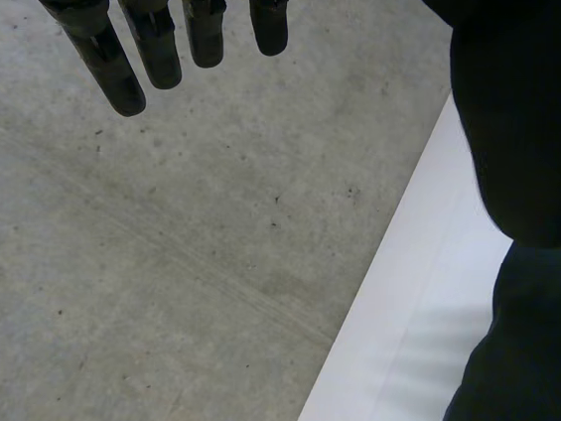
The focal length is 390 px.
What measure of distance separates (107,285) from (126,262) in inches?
1.37

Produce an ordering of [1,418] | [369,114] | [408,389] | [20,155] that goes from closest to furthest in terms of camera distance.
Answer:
1. [408,389]
2. [1,418]
3. [20,155]
4. [369,114]

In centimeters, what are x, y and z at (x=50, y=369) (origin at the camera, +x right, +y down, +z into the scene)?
(-26.4, 18.3, 44.7)

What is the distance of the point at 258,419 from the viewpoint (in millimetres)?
485

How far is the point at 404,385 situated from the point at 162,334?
0.977 feet

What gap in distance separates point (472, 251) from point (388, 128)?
35.4 cm

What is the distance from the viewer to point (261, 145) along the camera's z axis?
587 mm

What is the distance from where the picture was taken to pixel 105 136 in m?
0.534

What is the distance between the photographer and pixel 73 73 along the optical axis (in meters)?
0.547

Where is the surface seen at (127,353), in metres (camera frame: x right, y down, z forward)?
(-0.184, 0.173, 0.470)

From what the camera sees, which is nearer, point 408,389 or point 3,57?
point 408,389

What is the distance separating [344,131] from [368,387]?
392 mm

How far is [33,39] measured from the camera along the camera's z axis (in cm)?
54.6

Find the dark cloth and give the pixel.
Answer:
(544, 359)

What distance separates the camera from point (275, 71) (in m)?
0.627

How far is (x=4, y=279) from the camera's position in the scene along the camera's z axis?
45.9 cm

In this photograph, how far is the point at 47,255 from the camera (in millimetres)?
477

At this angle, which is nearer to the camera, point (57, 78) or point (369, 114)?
point (57, 78)
